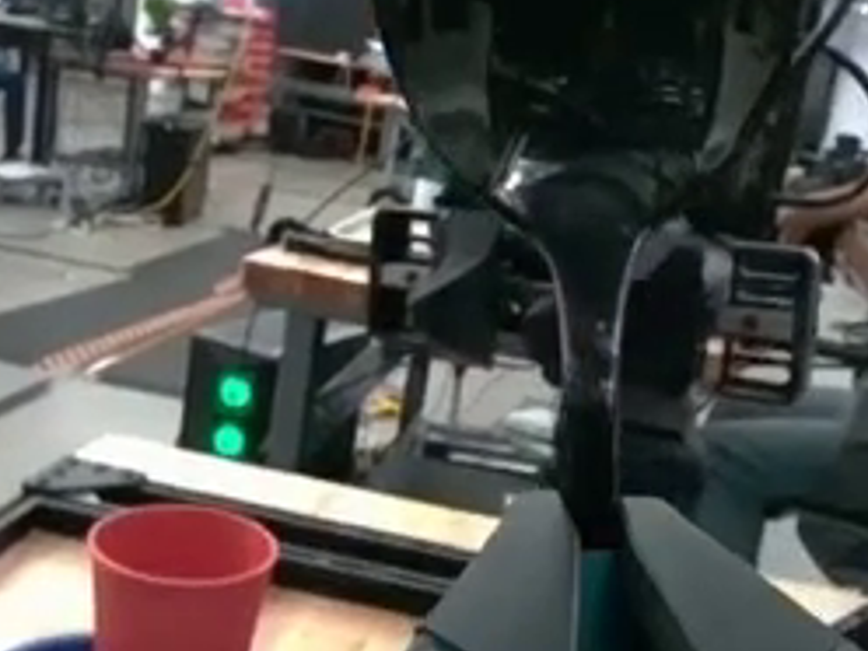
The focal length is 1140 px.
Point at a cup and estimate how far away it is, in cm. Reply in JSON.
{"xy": [166, 628], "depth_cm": 46.6}
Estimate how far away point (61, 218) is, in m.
5.18
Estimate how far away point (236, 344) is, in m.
2.31
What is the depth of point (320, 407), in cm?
197.8
